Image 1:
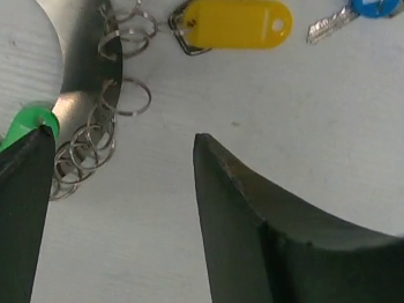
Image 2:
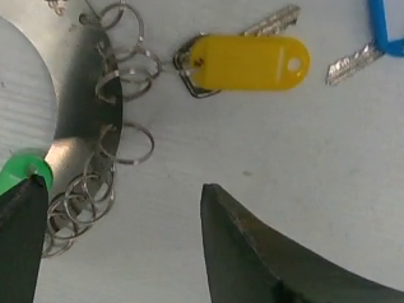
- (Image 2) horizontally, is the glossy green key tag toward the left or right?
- Left.
